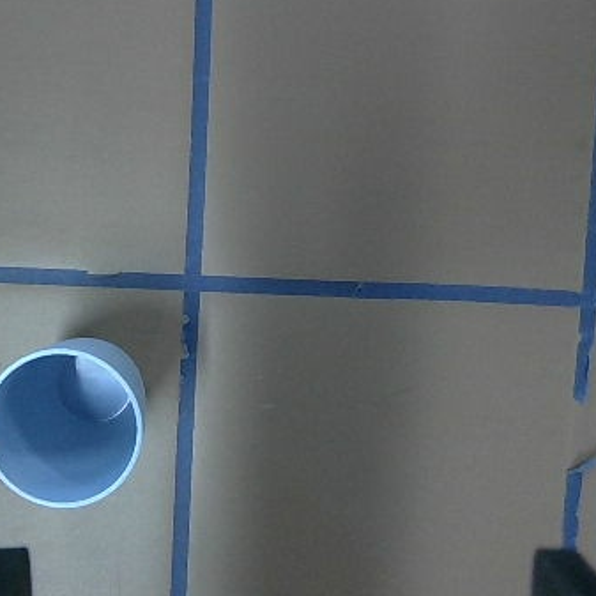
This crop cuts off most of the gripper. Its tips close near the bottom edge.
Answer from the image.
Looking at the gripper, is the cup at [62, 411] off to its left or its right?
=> Left
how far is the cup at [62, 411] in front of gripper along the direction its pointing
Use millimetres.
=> 332 mm
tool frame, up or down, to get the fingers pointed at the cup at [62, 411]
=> Down
